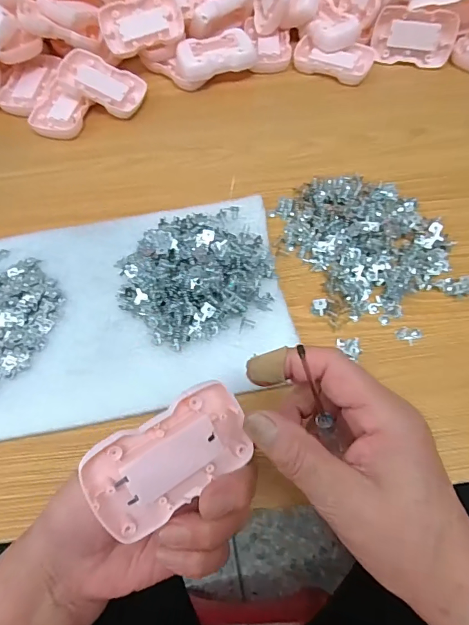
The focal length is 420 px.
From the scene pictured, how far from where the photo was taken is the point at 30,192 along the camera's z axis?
432mm

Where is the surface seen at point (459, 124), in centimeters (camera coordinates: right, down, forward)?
(24.5, -20.5, 45.4)

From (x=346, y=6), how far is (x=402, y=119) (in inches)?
6.84

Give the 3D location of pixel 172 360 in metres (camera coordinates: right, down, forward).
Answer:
(-0.049, 0.038, 0.331)

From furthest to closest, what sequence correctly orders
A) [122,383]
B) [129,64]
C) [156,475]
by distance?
[129,64]
[122,383]
[156,475]

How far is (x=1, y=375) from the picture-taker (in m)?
0.332

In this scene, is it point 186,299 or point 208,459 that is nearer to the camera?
point 208,459

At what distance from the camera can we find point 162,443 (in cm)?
21.9

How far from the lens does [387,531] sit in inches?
7.22

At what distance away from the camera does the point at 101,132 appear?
1.505 feet

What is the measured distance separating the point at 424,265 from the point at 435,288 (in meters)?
0.022

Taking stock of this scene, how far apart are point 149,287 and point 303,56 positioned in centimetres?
35.1

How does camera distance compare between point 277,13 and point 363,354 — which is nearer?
point 363,354

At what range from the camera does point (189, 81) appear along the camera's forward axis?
1.546ft

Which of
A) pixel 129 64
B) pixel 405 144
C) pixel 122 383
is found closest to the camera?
pixel 122 383

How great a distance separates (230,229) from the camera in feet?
1.257

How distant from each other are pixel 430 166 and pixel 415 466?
350mm

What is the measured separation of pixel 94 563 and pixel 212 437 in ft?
0.317

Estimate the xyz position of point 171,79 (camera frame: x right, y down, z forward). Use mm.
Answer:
(-75, -274, 491)

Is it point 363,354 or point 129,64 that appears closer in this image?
point 363,354

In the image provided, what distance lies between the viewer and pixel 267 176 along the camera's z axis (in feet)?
1.408

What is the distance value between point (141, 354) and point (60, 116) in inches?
11.92

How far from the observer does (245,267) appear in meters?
0.350
